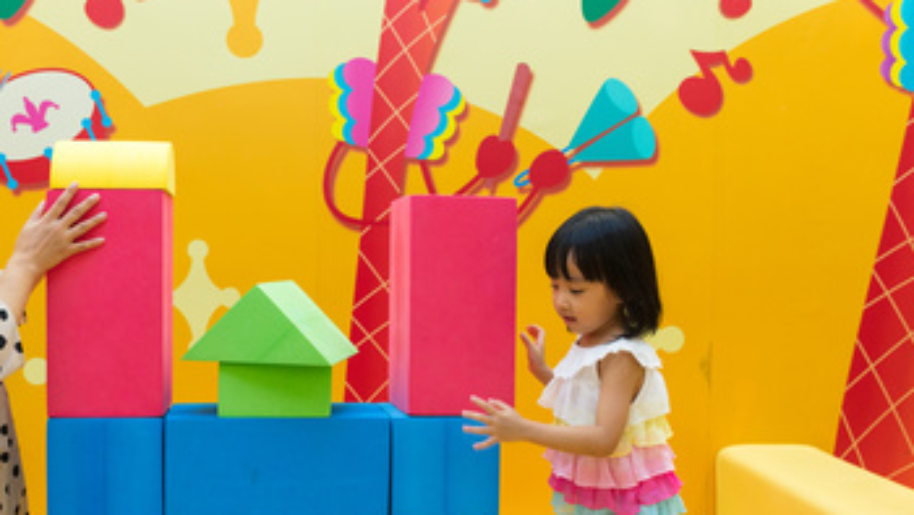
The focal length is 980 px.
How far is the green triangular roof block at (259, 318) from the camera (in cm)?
206.4
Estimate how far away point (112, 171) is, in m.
2.05
